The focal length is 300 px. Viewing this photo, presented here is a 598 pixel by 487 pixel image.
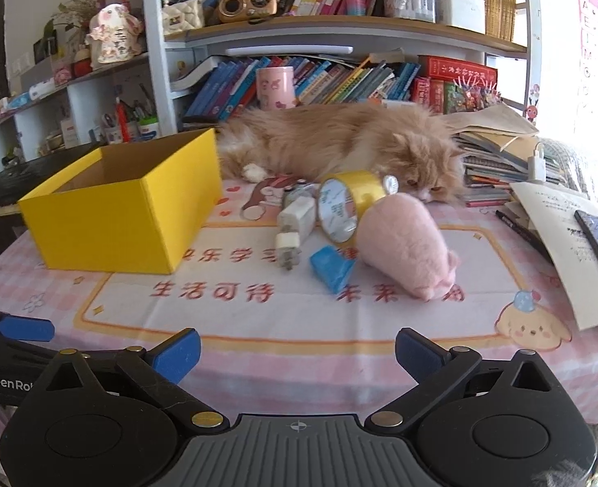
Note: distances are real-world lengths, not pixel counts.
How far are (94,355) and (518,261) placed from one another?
423 millimetres

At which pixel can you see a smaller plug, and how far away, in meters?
[287,247], 0.315 meters

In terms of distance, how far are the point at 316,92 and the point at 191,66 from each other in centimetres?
44.6

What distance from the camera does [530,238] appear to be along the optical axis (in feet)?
1.132

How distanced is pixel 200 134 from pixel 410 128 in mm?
328

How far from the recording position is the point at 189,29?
0.570 m

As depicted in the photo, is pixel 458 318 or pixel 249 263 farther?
pixel 249 263

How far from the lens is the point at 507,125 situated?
1.635 feet

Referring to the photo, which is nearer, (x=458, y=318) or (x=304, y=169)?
(x=458, y=318)

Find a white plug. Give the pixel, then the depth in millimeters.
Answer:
(298, 221), 339 millimeters

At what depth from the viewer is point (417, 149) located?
40.6cm

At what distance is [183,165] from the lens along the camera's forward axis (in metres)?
0.341

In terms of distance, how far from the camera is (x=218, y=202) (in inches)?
18.55

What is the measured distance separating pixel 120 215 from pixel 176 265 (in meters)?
0.088

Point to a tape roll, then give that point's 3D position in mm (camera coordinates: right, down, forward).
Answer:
(344,207), at (59, -47, 389)

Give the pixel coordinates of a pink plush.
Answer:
(405,247)

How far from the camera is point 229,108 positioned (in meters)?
0.744

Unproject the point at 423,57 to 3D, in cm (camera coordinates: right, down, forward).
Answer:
(33.5, -50.5, 66.4)

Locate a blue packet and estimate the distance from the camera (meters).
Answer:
(332, 270), 0.292 meters

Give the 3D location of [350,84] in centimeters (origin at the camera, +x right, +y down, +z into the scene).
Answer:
(12.8, -39.4, 67.9)

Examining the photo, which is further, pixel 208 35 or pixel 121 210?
pixel 208 35

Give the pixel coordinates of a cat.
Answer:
(340, 141)

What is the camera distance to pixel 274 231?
39.2 centimetres
